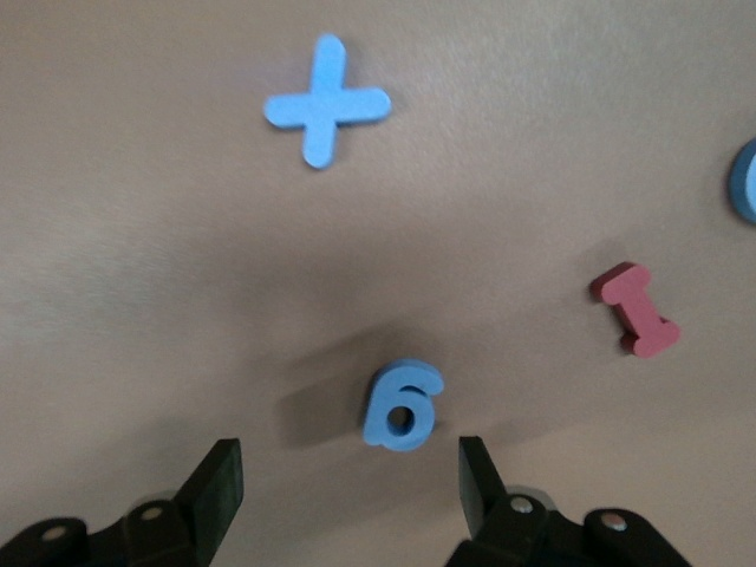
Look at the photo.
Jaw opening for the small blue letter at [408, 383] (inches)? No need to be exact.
about 1 inch

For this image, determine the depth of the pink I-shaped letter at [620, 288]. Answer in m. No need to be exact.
about 0.15 metres

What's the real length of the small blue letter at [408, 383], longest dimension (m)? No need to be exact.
about 0.03 metres

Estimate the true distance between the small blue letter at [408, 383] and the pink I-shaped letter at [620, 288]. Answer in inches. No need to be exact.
about 3 inches

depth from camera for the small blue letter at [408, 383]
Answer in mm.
about 155 millimetres

